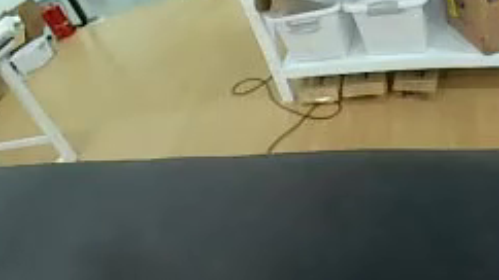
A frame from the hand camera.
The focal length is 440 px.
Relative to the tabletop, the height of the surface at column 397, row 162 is 0 centimeters.
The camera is 27 centimeters above the tabletop.
